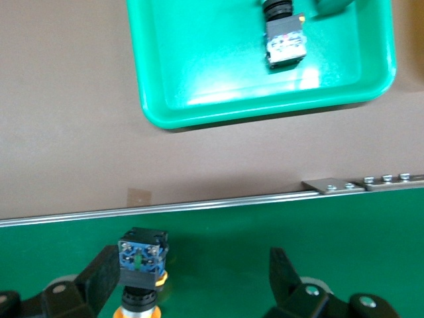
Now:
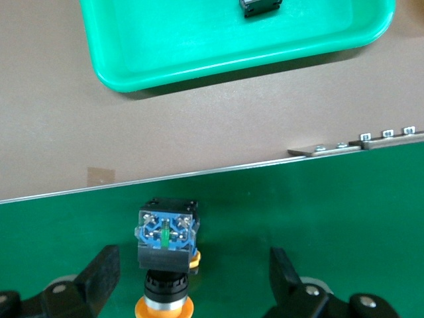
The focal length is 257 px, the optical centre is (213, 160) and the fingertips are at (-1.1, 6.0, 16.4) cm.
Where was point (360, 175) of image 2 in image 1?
[363, 211]
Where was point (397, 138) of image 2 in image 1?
[394, 183]
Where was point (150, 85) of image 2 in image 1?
[186, 125]
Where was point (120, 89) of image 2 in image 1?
[163, 126]
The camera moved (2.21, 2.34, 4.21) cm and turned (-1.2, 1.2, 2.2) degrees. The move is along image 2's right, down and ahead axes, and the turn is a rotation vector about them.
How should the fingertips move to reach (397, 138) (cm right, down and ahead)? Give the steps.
Same point in image 1: (394, 183)
Lens distortion: small
Corrected for the turn = (394, 183) rotated by (1.2, -1.2, -2.2) degrees = (386, 171)
Disparity in y = 171 - 138 = 33 px
Pixels from centre = 171 - 160 = 11 px
Depth = (focal length * move down - pixels from centre * move ahead) / disparity = (257 * 2.34 - 11 * 4.21) / 33 = (601.38 - 46.31) / 33 = 555.07 / 33 = 16.8 cm
Right of the camera = (x - centre x) * depth / focal length = (397 - 213) * 16.8 / 257 = 12.0 cm
Down from the camera = (y - centre y) * depth / focal length = (138 - 160) * 16.8 / 257 = -1.4 cm
Offset = (right, down, depth) - fingertips = (12.0, -1.4, 16.8) - (-1.1, 6.0, 16.4) = (13.1, -7.4, 0.4) cm
Between the fingers? no
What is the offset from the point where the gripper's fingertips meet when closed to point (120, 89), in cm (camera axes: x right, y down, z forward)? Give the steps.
Same point in image 1: (163, 126)
Lens distortion: small
Corrected for the turn = (163, 126) rotated by (1.2, -1.2, -2.2) degrees = (156, 122)
Disparity in x = 156 - 120 = 36 px
Pixels from centre = 156 - 213 = -57 px
Depth = (focal length * move right - pixels from centre * move ahead) / disparity = (257 * 2.21 - (-57) * 4.21) / 36 = (567.97 - (-239.97)) / 36 = 807.94 / 36 = 22.4 cm
Right of the camera = (x - centre x) * depth / focal length = (120 - 213) * 22.4 / 257 = -8.1 cm
Down from the camera = (y - centre y) * depth / focal length = (89 - 160) * 22.4 / 257 = -6.2 cm
Offset = (right, down, depth) - fingertips = (-8.1, -6.2, 22.4) - (-1.1, 6.0, 16.4) = (-7.0, -12.2, 6.0) cm
Between the fingers? no
